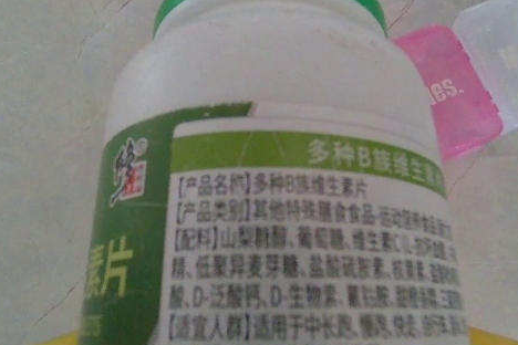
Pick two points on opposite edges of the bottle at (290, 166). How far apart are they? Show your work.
Actual span ≈ 4.1 cm
Edges: (101, 166), (439, 166)
Span in the image = 439 - 101 = 338 px
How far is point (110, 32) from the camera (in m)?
0.154
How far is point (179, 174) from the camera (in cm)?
4.3
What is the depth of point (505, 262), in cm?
14.1
